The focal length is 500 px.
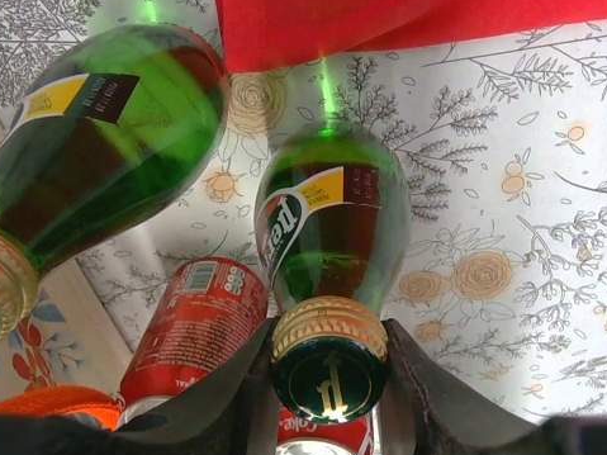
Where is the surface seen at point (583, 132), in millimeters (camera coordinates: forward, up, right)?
(267, 53, 155)

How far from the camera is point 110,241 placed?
0.321 metres

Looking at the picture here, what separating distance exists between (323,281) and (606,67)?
0.683 feet

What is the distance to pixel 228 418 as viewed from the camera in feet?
0.235

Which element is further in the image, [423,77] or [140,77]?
[423,77]

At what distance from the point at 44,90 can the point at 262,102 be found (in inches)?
4.95

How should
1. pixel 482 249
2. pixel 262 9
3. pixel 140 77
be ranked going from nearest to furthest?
pixel 140 77 < pixel 262 9 < pixel 482 249

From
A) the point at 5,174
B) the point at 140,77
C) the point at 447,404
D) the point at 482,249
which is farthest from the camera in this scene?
the point at 482,249

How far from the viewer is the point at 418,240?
30.7 centimetres

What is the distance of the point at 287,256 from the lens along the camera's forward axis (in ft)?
0.511

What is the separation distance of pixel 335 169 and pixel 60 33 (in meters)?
0.172

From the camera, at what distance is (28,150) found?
0.466 feet

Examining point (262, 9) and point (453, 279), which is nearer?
point (262, 9)

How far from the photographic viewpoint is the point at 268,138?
281 mm

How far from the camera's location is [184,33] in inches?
9.23

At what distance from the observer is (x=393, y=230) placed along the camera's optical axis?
17.1 centimetres

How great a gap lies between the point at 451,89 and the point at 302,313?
0.191 m

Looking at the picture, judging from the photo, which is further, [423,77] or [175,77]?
[423,77]

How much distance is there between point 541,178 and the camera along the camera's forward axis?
0.282 metres

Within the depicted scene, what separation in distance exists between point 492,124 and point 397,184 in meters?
0.108

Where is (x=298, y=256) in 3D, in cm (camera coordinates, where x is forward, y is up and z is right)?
(15.3, -0.9, -0.1)

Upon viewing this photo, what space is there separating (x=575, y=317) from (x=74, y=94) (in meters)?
0.328

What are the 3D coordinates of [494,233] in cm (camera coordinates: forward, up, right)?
(30.2, -0.4, 11.9)
